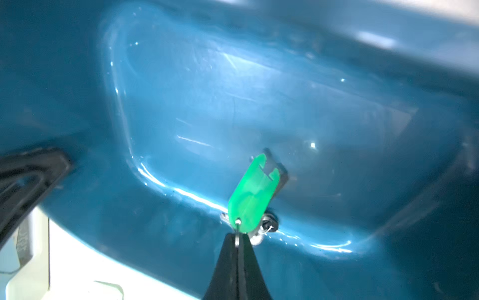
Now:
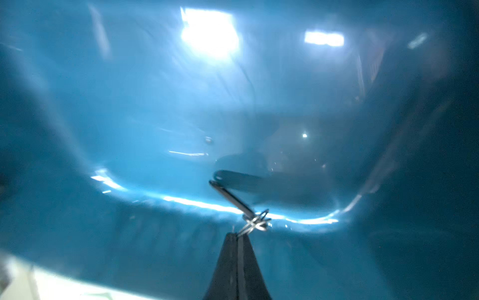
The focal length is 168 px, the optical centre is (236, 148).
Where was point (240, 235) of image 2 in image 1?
on the gripper
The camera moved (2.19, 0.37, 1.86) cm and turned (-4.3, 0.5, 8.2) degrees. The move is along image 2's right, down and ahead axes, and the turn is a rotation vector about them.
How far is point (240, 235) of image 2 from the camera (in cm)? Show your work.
Same point in image 1: it moves with the camera, so can't triangulate
Depth ≈ 8.8 cm
